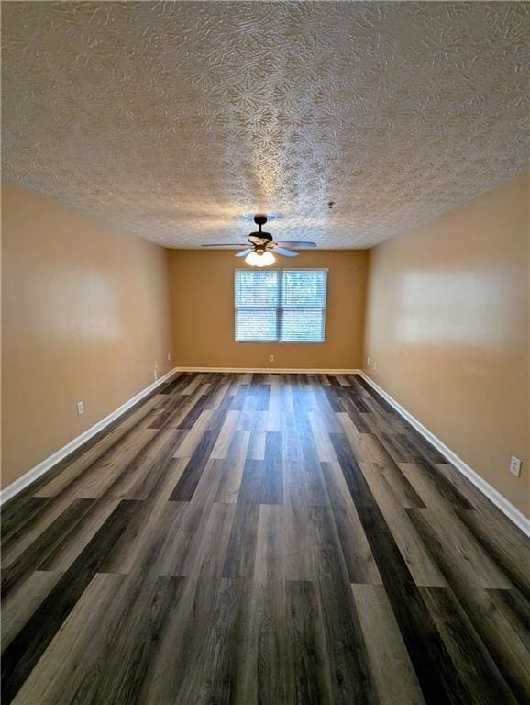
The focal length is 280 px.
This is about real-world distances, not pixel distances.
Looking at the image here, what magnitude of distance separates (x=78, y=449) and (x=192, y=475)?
134cm

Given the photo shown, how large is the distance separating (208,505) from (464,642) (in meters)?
1.59

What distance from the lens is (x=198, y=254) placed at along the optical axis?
544 cm

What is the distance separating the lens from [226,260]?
5461 millimetres

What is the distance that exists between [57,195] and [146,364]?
2676 millimetres

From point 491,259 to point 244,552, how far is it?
2831mm

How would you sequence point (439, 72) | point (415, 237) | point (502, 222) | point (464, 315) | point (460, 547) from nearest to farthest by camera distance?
point (439, 72), point (460, 547), point (502, 222), point (464, 315), point (415, 237)

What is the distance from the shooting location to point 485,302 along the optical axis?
7.70 ft

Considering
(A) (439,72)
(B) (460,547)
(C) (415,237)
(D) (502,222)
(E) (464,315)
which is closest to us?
(A) (439,72)

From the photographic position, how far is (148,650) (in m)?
1.25

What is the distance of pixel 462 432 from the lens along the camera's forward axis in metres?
2.61

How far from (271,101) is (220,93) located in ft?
0.75

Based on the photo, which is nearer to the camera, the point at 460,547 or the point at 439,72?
the point at 439,72

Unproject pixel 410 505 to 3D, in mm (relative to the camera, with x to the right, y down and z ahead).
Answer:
(1098, 1154, 2145)

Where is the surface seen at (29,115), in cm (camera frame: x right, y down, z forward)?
(-113, -114, 136)

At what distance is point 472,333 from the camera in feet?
8.18

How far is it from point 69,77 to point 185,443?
9.28 ft

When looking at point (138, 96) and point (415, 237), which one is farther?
point (415, 237)

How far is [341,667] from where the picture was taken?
3.92ft

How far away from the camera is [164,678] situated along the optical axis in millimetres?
1153

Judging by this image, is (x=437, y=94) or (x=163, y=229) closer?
(x=437, y=94)

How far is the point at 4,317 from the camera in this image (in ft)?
7.04

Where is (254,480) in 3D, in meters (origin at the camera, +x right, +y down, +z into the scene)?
(-0.09, 1.10, 2.44)
